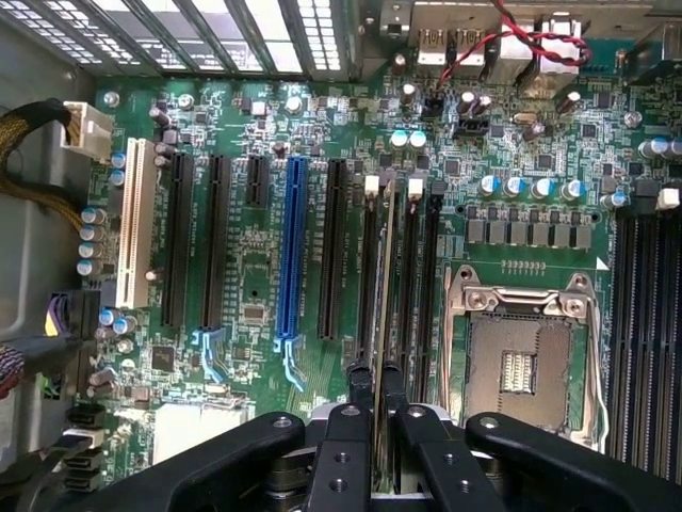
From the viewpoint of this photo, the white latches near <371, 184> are 0.197 m away.
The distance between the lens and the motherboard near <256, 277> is 0.219 m.
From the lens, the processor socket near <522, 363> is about 0.206 m away.
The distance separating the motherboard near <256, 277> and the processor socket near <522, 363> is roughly 0.141 m.
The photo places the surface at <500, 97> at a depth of 0.212 m.
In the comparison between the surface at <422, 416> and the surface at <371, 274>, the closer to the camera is the surface at <422, 416>.
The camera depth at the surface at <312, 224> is 0.218 m.
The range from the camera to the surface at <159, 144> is 0.212 m.
